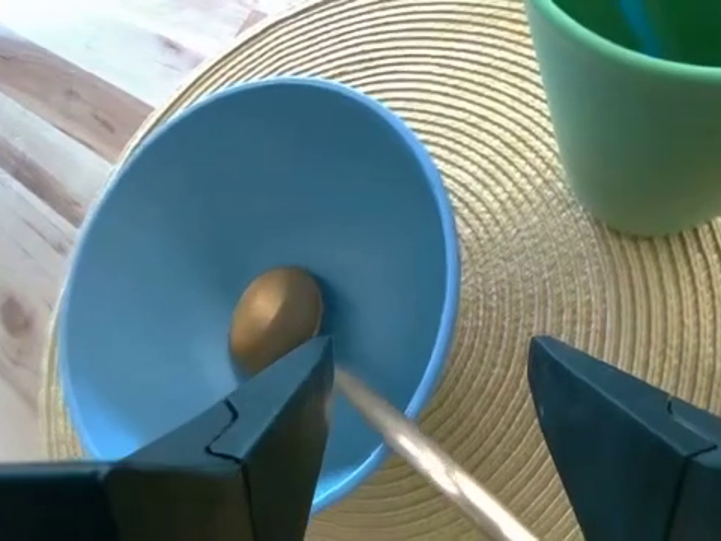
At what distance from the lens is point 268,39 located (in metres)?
0.287

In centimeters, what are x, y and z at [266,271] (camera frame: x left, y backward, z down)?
(4.1, -21.9, 0.0)

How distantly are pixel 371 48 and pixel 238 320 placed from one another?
6.24 inches

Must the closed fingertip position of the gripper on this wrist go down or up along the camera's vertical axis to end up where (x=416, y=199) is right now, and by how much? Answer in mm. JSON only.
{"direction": "up", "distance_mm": 43}

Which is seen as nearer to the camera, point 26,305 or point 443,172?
point 443,172

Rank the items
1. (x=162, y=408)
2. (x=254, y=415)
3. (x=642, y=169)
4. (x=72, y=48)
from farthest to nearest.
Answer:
(x=72, y=48) → (x=162, y=408) → (x=642, y=169) → (x=254, y=415)

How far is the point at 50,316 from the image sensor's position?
0.297 metres

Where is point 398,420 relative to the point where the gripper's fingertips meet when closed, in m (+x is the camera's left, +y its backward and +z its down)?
(0.007, -0.025, 0.022)

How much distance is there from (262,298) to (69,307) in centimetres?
7.0

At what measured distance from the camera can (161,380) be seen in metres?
0.198

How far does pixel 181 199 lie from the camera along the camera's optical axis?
0.205m

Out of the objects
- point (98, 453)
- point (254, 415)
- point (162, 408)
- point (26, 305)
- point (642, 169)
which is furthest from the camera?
point (26, 305)

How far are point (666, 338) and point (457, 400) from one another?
8.3 cm

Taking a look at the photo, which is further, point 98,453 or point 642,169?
point 98,453

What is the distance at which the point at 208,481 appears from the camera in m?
0.050

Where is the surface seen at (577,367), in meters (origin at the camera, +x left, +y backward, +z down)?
(-0.039, -0.084, 0.017)

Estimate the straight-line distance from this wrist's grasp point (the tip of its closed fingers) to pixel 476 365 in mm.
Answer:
98

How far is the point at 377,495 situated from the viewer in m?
0.200

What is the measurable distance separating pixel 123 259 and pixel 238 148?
0.064m

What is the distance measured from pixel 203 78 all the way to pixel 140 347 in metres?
0.176

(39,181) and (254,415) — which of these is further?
(39,181)

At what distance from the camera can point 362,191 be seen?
191 mm

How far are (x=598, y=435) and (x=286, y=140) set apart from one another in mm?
160

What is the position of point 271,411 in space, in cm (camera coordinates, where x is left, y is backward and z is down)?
(1.3, -7.1, 2.0)

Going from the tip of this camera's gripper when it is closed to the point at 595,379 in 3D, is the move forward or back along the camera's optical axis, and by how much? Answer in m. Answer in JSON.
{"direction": "back", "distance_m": 0.029}

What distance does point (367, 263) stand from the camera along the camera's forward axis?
0.203m

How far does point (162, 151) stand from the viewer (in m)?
0.195
